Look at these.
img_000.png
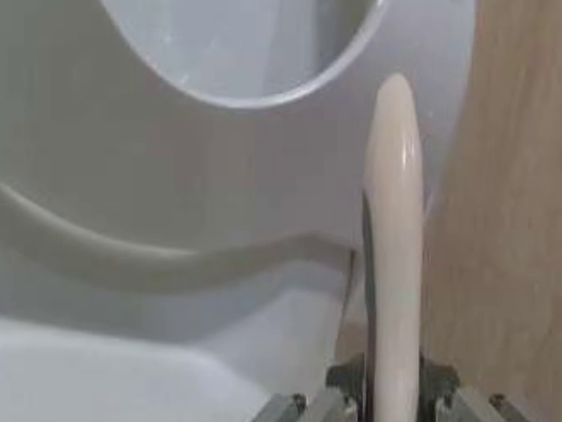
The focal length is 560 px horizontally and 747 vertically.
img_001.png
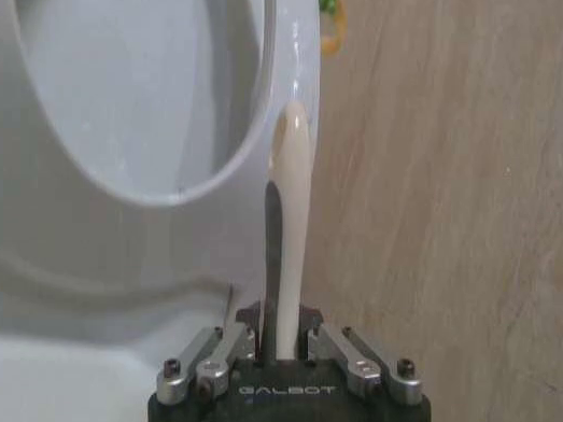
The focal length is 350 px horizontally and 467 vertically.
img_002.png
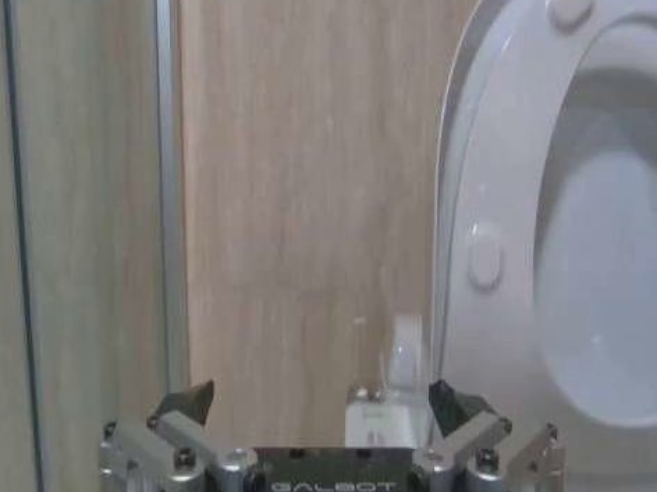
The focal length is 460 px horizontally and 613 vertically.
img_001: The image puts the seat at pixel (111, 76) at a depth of 12.3 inches.
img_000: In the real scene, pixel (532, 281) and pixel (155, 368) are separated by 18.7 inches, point to point.
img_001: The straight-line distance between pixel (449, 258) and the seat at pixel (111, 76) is 20.6 inches.
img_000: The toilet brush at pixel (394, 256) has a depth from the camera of 6.3 inches.
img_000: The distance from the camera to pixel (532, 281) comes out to 24.7 inches.
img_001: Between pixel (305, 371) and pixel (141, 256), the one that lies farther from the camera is pixel (141, 256).
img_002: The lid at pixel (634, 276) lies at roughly 21.4 inches from the camera.
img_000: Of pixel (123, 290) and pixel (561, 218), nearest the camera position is pixel (123, 290).
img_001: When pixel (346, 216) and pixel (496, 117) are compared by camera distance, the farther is pixel (346, 216).
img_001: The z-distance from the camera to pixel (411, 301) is 23.6 inches.
